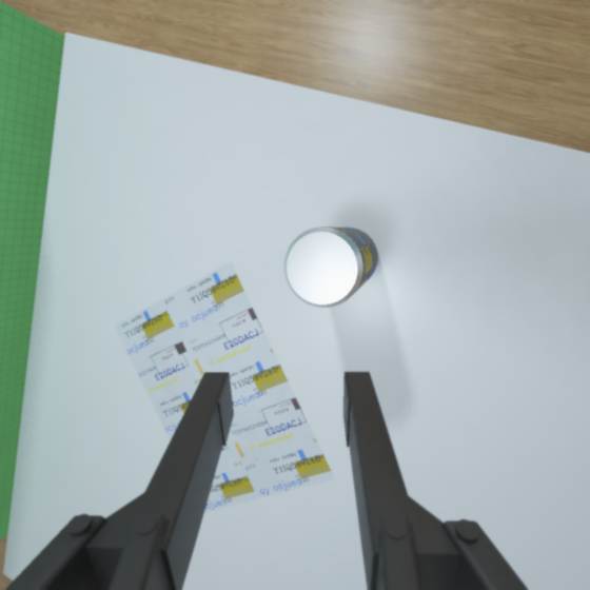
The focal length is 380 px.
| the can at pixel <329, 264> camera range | 30.0 centimetres. |
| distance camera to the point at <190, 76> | 44.0 centimetres. |
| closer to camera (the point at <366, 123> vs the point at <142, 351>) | The point at <366, 123>. |
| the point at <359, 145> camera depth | 39.4 centimetres. |
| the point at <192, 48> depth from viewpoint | 134.4 centimetres. |
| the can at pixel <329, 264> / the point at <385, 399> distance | 20.8 centimetres. |
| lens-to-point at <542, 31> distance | 102.7 centimetres. |
